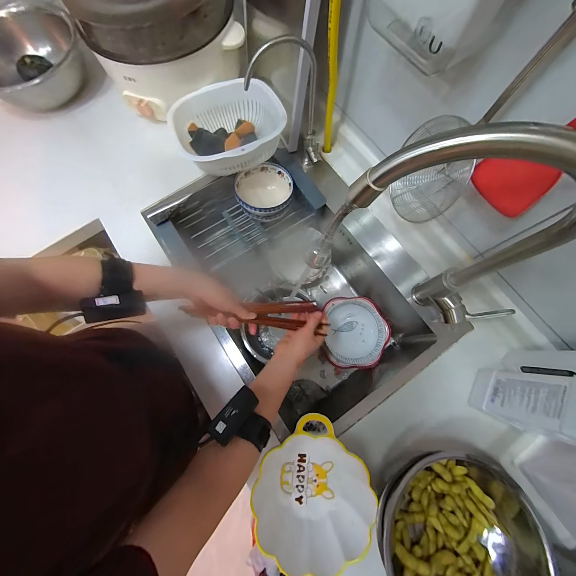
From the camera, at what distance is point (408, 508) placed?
38.6 cm

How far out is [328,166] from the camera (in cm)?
65.0

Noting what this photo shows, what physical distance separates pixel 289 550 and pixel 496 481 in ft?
1.064

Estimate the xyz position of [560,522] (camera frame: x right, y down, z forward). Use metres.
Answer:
(0.417, 0.358, 0.387)

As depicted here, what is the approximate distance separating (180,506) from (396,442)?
1.235 feet

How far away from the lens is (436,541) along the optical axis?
0.371 meters

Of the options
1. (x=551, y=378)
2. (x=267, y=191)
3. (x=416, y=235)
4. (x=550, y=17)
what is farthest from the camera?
(x=267, y=191)

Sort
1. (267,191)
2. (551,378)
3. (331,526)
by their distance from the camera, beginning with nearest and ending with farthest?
(551,378), (331,526), (267,191)

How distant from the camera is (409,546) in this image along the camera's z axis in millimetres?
363

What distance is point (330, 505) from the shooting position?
0.443 metres

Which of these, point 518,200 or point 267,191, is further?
point 267,191

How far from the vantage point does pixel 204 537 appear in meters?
0.276

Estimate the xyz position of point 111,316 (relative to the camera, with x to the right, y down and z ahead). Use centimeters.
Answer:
(-23.1, 3.7, 32.9)

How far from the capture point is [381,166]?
23.9 centimetres

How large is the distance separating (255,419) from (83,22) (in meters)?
0.780

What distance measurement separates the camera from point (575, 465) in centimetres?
35.1

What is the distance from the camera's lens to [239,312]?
44.8 centimetres

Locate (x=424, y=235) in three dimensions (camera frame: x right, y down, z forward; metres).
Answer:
(0.303, -0.116, 0.562)

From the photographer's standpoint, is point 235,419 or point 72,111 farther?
point 72,111

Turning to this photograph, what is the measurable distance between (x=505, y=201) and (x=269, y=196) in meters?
0.493

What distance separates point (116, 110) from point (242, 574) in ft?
5.338

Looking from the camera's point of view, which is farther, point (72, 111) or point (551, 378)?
point (72, 111)

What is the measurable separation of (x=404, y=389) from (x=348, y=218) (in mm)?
412
